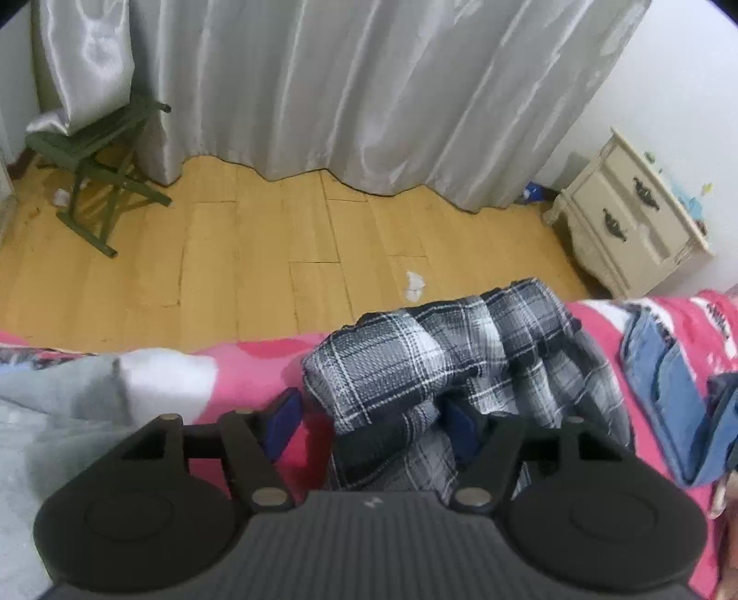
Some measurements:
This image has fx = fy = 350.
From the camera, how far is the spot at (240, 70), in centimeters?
63.2 centimeters

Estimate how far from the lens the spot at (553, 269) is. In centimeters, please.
116.5 centimeters

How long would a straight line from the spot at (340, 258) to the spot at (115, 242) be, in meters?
0.588 meters

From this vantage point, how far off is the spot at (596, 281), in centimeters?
121.4 centimeters

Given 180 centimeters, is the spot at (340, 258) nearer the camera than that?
Yes

